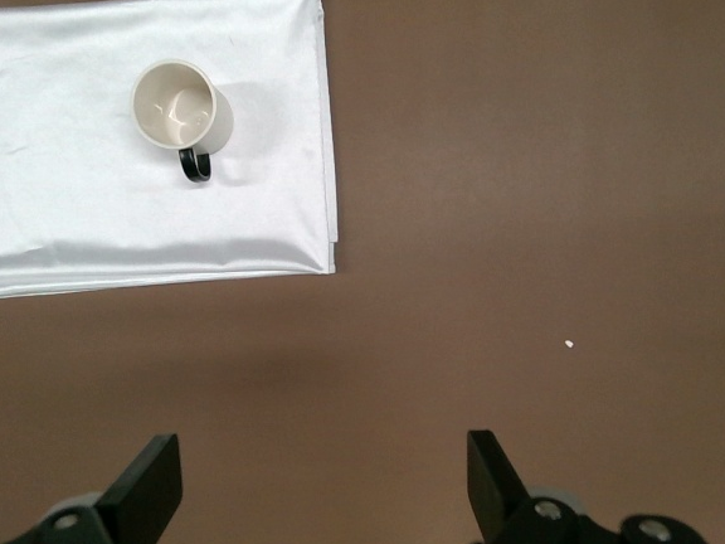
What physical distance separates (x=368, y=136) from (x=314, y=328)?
24.6 cm

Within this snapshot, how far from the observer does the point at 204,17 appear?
23.03 inches

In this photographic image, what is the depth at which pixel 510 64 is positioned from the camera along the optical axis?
1.913ft

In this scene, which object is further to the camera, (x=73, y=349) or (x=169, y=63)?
(x=73, y=349)

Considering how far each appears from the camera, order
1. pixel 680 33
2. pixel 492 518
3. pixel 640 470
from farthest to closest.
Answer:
pixel 640 470 > pixel 680 33 > pixel 492 518

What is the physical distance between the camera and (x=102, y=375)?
620 mm

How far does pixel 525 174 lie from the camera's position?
59.2 cm

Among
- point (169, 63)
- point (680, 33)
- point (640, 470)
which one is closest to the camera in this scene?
point (169, 63)

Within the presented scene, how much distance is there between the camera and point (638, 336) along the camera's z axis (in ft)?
1.977

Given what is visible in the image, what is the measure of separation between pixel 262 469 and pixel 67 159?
1.523 feet

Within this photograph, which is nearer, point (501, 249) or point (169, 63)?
point (169, 63)

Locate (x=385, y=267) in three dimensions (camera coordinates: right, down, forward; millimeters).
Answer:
(29, -6, 604)

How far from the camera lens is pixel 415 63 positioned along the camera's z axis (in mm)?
586

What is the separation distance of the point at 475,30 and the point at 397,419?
19.20 inches

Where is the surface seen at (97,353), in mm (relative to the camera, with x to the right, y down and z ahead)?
(-339, 104, 619)

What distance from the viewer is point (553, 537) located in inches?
3.83

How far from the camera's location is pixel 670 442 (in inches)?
24.03

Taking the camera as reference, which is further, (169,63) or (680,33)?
(680,33)

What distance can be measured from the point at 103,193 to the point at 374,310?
371 millimetres

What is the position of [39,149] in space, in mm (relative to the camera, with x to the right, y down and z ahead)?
(-408, -155, 603)

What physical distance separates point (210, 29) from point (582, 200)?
50.1 centimetres

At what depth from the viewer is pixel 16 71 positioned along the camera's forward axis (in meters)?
0.596

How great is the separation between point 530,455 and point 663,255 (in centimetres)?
29.7
